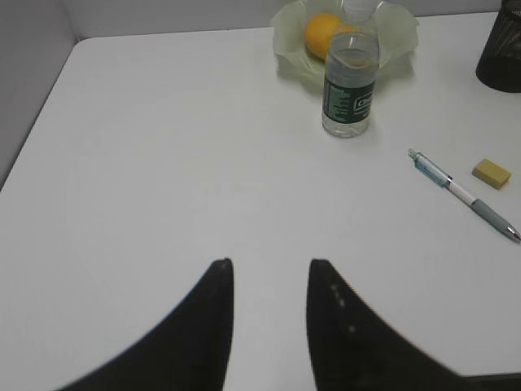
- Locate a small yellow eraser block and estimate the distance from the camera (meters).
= column 492, row 173, 0.440 metres
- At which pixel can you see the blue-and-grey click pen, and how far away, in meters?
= column 465, row 195, 0.425 metres
